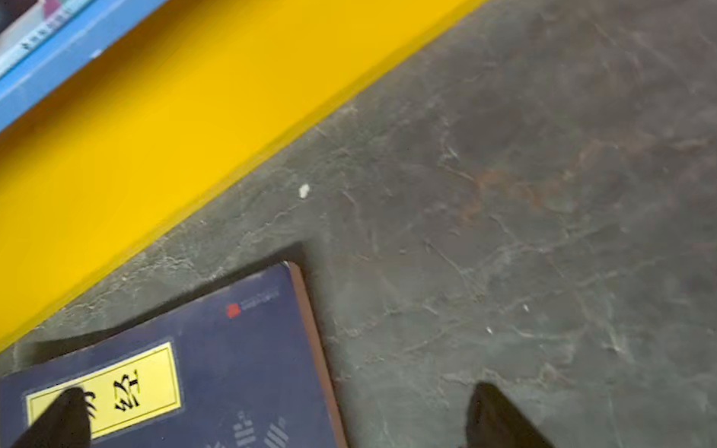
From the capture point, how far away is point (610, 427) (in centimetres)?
23.5

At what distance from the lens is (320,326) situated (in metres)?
0.273

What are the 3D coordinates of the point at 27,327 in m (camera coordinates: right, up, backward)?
(-0.212, -0.062, -0.311)

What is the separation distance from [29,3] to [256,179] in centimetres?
15.6

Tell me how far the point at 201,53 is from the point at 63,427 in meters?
0.281

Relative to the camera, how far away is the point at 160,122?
1.033 ft

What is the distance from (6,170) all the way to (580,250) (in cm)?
36.8

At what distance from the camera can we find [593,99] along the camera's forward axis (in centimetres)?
26.5

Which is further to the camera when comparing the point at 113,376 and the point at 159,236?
the point at 159,236

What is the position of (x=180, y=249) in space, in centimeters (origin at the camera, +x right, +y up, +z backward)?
(-10.8, -1.4, -30.3)

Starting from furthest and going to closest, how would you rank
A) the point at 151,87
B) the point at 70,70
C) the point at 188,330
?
the point at 151,87
the point at 188,330
the point at 70,70

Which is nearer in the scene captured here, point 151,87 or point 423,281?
point 423,281

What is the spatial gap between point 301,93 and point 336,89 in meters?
0.021

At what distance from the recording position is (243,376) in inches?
10.38

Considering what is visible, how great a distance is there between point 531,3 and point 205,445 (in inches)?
10.72

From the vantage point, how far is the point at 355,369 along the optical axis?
0.264 metres

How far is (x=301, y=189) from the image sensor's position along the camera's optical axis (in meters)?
0.292

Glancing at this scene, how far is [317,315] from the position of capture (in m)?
0.275

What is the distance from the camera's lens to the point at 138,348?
0.281m

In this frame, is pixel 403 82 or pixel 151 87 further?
pixel 151 87

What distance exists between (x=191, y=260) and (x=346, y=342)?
0.102 meters

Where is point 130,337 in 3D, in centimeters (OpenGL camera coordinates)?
(-12.8, -5.9, -28.3)

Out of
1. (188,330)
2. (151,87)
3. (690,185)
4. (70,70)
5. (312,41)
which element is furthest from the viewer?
(151,87)
